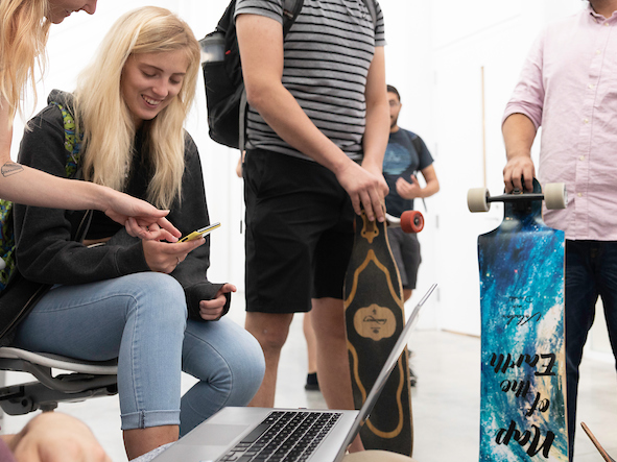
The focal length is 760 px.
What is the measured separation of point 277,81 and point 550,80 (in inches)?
32.7

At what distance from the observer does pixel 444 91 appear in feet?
22.2

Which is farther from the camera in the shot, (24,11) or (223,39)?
(223,39)

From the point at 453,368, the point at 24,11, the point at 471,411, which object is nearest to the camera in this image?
the point at 24,11

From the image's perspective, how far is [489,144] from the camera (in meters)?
6.06

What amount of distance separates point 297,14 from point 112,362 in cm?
106

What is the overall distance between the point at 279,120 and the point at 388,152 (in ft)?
7.98

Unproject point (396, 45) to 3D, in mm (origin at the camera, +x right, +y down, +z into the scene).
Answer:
(857, -1815, 7293)

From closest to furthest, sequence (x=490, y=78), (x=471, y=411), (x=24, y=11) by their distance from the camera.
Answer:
(x=24, y=11), (x=471, y=411), (x=490, y=78)

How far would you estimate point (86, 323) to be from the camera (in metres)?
1.86

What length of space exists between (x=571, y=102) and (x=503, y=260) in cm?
57

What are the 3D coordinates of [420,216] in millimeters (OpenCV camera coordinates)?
(314, -41, 2109)

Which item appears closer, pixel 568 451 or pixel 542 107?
pixel 568 451

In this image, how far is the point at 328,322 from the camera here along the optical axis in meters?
2.26

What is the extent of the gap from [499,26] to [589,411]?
10.9ft

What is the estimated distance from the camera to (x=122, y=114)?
6.78 ft

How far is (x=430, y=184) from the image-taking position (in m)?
4.63

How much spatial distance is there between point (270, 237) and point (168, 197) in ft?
0.95

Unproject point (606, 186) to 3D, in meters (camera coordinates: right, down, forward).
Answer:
(0.83, -0.12, 2.04)

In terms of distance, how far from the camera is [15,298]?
6.30 feet

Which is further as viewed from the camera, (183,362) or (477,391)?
(477,391)

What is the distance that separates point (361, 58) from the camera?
7.55ft

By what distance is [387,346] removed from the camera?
2157mm
